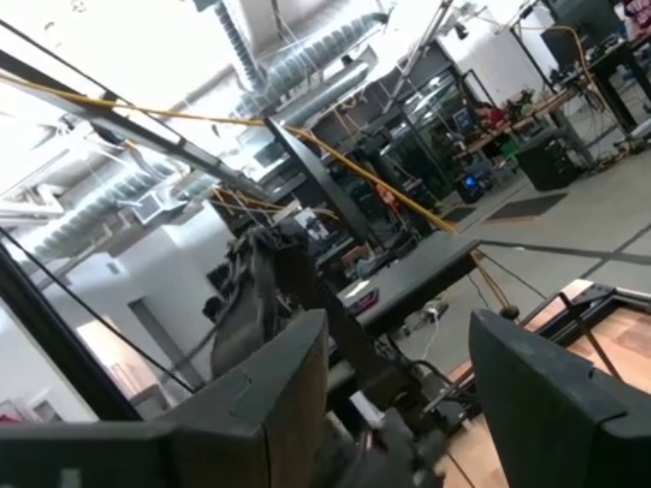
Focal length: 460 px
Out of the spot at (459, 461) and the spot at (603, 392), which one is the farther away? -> spot at (459, 461)
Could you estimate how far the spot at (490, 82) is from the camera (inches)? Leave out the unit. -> 192.5
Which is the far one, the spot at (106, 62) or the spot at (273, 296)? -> spot at (106, 62)
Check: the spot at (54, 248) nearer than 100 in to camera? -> no
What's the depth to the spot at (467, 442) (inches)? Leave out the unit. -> 25.9
